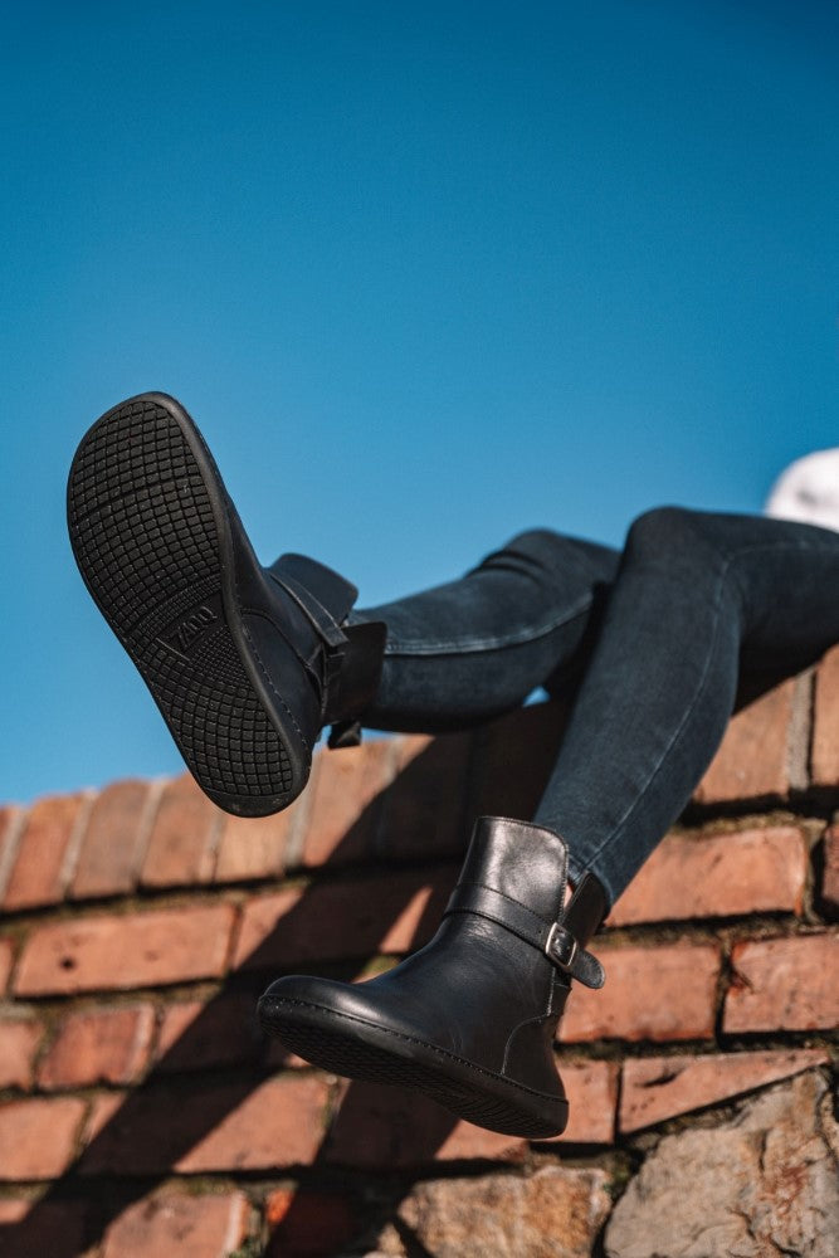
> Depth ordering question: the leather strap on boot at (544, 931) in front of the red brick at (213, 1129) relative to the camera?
Yep
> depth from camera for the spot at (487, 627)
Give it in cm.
163
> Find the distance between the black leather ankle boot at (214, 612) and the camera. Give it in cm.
135
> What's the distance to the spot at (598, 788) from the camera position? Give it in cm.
149
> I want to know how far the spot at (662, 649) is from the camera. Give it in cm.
159
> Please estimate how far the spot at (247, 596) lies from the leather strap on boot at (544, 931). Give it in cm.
31
